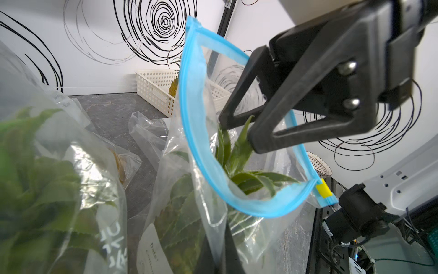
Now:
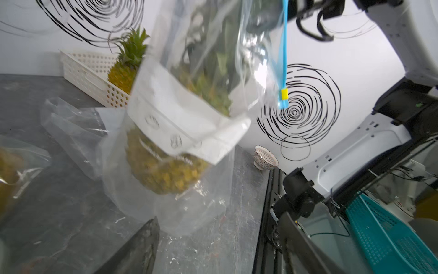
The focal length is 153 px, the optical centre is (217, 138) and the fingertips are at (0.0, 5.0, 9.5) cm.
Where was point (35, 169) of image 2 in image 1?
[134, 170]
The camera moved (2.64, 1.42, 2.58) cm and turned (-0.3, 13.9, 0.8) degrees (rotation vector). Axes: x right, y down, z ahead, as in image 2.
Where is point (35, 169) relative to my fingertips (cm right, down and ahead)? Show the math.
In image 1: (134, 170)
Lens distortion: small
Without the rotation = (134, 170) rotated by (0.3, -13.9, -0.8) degrees = (78, 177)
Shift in x = 78 − 35 = 43 px
Pixels from centre = 78 − 217 = -139 px
Depth = (focal length × move right − pixels from centre × move ahead) / shift = (153 × 2.64 − (-139) × 2.58) / 43 = (403.92 − (-358.62)) / 43 = 762.54 / 43 = 17.7 cm
Right of the camera ≈ -21.1 cm
Down from the camera ≈ 3.3 cm
Offset = (right, down, depth) − fingertips = (-21.1, 3.3, 17.7) − (0.0, 5.0, 9.5) = (-21.1, -1.7, 8.2) cm
If I closed now, would that point be between the fingertips? no
